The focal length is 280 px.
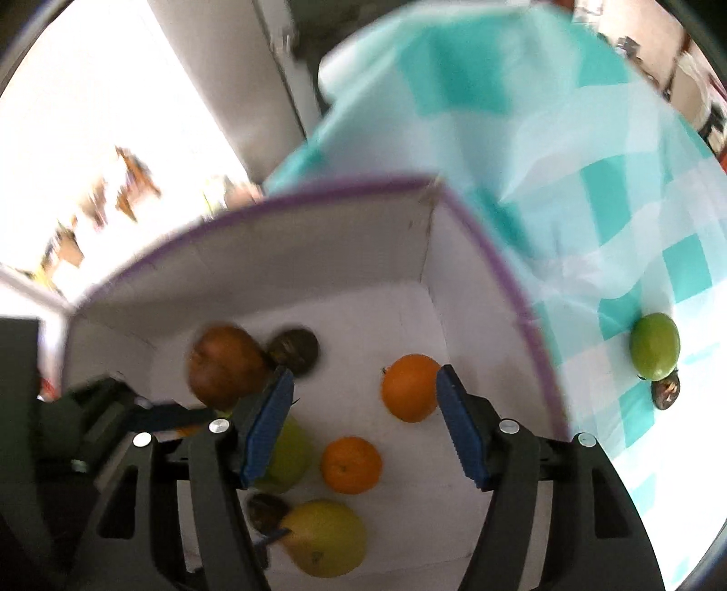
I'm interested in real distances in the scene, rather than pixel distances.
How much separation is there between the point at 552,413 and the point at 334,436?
0.152 meters

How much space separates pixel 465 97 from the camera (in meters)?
0.112

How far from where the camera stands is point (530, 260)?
0.655 feet

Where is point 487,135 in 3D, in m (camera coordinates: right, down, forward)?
(0.070, -0.096, 0.129)

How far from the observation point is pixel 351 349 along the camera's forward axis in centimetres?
20.9

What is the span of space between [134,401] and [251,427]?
11.9cm

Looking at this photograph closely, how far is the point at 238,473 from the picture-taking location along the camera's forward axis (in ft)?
0.204

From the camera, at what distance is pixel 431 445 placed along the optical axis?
6.99 inches

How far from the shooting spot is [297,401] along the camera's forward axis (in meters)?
0.201

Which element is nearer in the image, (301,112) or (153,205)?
(301,112)

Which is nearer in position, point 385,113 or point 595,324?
point 385,113

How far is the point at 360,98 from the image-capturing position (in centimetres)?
12.7

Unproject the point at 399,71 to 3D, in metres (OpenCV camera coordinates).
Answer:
(0.018, -0.123, 0.111)

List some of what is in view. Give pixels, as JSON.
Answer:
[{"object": "red apple", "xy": [225, 364]}, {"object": "yellow apple", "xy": [325, 539]}, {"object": "green fruit", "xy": [654, 347]}, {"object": "green tomato", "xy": [291, 455]}, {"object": "dark passion fruit", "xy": [666, 392]}]

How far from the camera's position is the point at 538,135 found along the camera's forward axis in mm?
125

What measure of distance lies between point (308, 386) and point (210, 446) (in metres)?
0.138

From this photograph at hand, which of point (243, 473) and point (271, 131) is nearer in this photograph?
point (243, 473)

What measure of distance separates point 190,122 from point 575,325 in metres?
1.196
